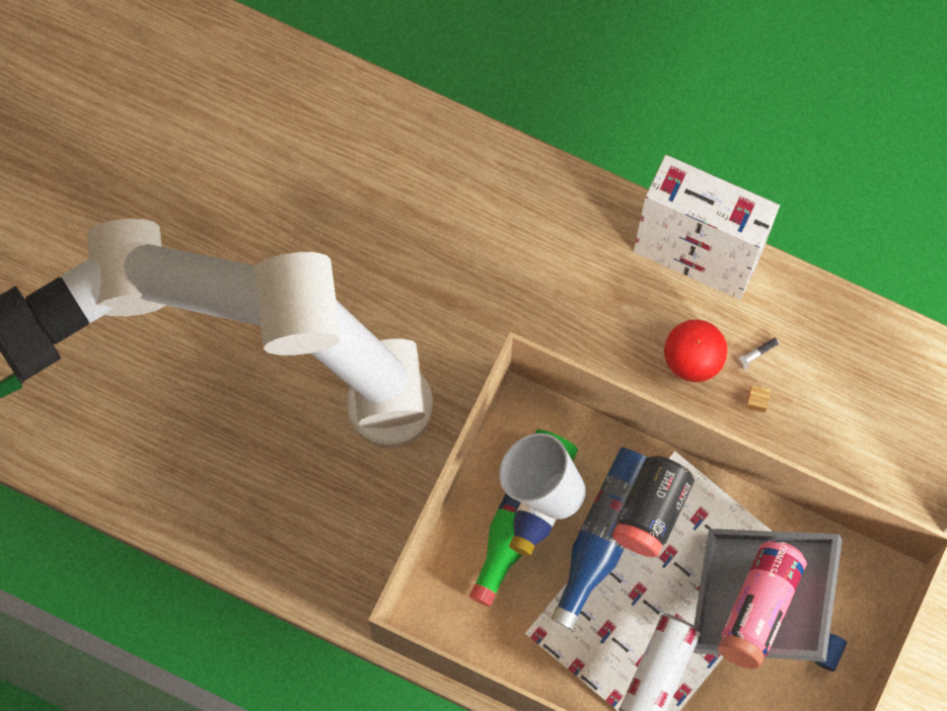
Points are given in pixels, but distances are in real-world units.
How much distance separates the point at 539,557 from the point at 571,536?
50mm

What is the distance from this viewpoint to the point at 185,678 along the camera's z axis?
4192 millimetres

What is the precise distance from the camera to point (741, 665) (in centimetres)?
311.8

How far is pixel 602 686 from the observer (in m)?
3.229

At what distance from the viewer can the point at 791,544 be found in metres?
3.197

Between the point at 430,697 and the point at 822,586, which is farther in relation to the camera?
the point at 430,697

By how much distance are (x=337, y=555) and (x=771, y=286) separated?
26.41 inches

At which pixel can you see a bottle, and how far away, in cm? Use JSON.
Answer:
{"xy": [598, 537], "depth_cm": 318.7}

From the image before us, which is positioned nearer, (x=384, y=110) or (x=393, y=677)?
(x=384, y=110)

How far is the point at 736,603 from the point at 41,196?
3.518ft

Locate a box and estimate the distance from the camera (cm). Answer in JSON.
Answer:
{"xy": [703, 226], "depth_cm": 318.7}

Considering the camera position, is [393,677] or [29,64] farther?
[393,677]

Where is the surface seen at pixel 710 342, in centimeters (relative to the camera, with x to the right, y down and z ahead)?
(30.4, -1.7, 330.0)

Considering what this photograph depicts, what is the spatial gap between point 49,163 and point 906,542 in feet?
4.029

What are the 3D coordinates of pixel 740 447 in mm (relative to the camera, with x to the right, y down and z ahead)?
(330, 114, 3188)

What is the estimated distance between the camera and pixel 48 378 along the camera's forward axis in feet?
11.023

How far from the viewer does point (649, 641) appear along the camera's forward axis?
3153mm

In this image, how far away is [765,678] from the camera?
3259 mm

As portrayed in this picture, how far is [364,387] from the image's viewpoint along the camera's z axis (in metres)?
3.100
